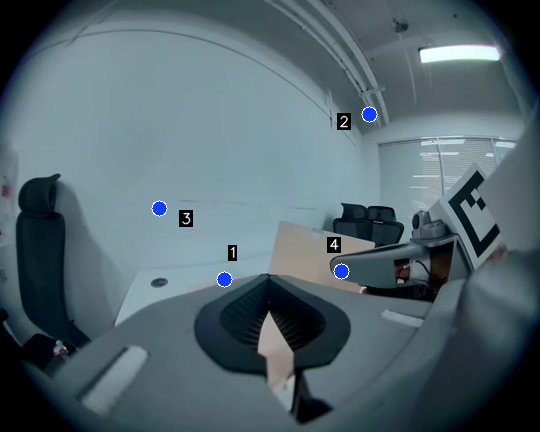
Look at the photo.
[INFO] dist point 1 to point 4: 483 millimeters.
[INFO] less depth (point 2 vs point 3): Point 3.
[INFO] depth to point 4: 117 millimeters.
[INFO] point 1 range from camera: 467 millimeters.
